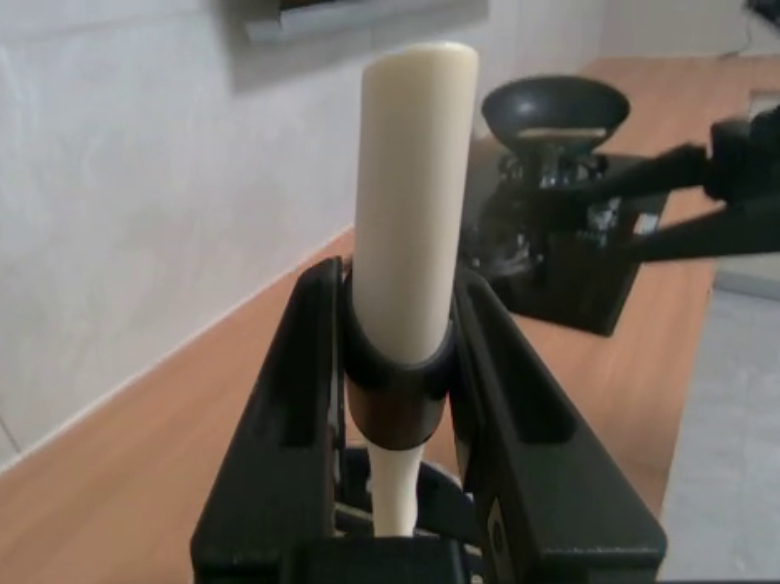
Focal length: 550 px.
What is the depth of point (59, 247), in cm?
53.9
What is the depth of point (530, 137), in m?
0.98
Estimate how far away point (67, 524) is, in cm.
47.3
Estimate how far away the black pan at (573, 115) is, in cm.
99.8
